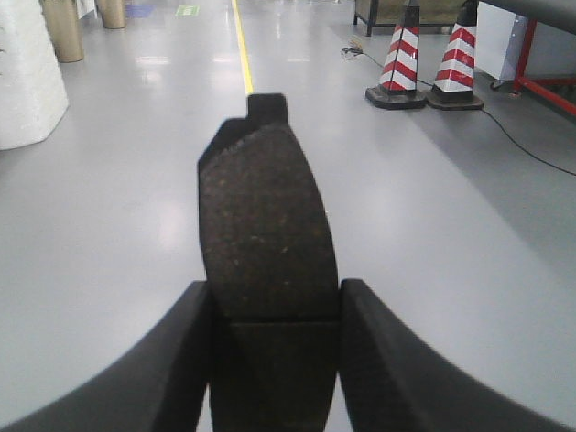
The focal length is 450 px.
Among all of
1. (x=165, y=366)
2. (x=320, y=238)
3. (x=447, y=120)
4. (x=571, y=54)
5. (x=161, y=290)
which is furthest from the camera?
(x=571, y=54)

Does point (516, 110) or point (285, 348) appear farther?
point (516, 110)

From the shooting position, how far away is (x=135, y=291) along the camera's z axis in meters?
1.514

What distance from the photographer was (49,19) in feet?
11.564

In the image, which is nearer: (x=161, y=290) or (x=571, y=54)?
(x=161, y=290)

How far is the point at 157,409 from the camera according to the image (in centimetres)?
7.3

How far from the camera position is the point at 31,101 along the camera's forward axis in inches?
91.94

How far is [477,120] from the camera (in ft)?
9.418

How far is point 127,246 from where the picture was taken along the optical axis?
1713 millimetres

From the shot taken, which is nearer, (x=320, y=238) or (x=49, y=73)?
(x=320, y=238)

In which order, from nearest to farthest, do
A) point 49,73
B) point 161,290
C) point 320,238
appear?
point 320,238 → point 161,290 → point 49,73

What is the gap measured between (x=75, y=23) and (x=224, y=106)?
1733mm

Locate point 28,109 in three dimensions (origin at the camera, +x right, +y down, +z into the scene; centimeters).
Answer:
(-136.2, -56.2, 234.2)

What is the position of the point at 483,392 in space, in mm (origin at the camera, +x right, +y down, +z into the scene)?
(33, 30, 79)

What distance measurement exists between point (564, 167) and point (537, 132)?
0.446 m

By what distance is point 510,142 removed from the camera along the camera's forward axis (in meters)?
2.602

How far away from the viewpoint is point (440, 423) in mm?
69

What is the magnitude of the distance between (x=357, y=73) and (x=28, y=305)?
117.33 inches

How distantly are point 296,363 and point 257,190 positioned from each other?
0.160 feet

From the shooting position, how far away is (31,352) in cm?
130.7

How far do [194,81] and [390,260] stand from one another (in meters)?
2.326

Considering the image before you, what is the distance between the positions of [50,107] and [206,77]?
1.246 meters

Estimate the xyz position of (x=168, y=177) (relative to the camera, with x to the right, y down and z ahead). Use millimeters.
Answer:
(-576, -187, 2153)
